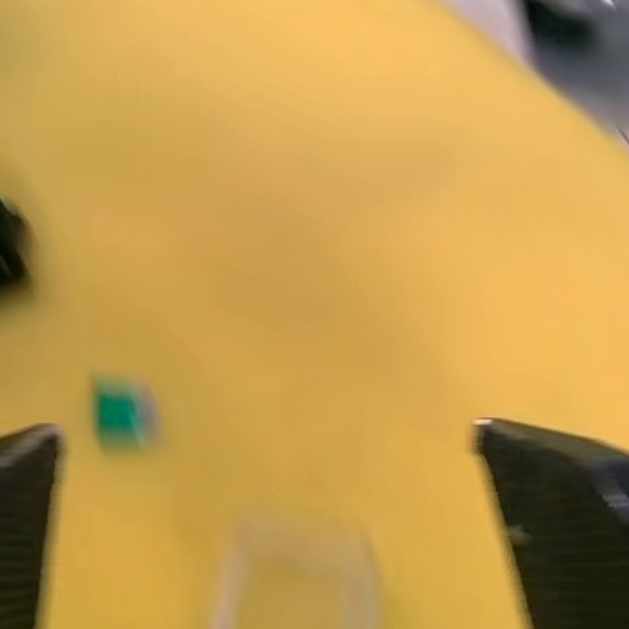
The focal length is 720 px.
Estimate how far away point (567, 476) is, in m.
0.078
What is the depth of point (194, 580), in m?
0.177
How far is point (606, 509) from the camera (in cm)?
7.1
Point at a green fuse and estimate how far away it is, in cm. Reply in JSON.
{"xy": [124, 411], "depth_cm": 20.3}
